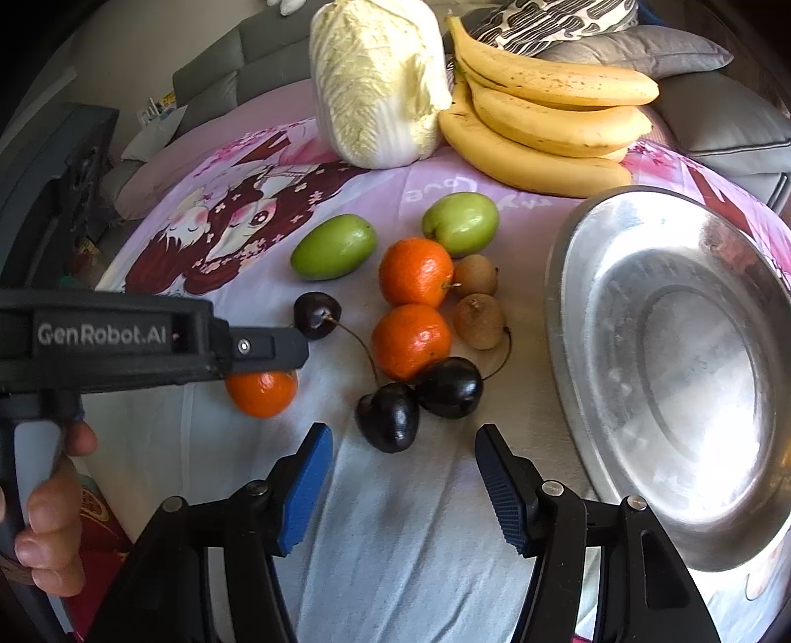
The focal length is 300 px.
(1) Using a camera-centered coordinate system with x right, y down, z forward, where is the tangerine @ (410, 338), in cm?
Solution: [0.4, -0.5, 12.6]
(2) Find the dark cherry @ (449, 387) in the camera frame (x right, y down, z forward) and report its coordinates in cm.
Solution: [1.9, 1.5, 11.8]
